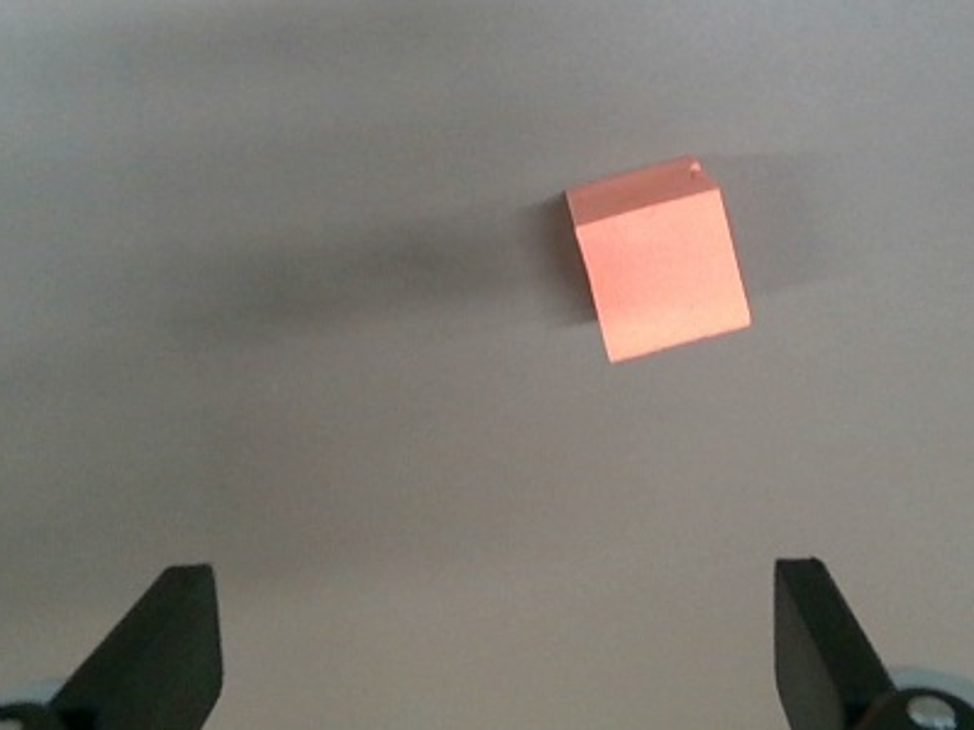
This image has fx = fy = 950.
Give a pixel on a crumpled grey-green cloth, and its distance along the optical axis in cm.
Not visible.
